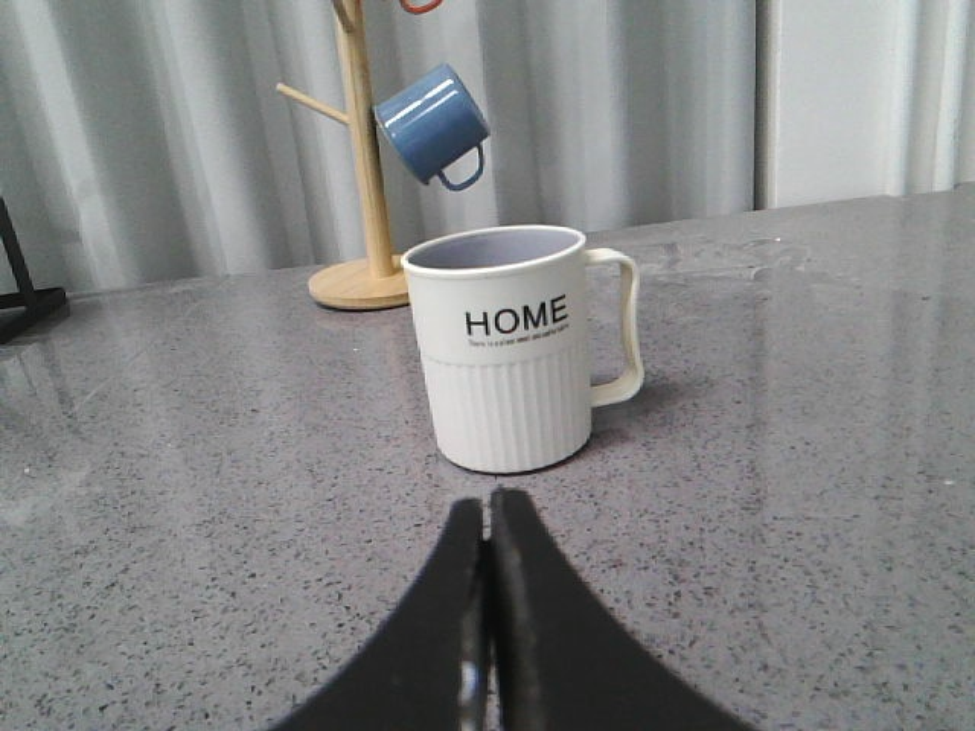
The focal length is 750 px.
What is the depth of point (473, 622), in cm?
8.0
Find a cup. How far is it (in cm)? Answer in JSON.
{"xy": [503, 351], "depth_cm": 31.2}
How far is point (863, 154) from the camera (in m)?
0.755
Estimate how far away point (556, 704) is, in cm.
6.3
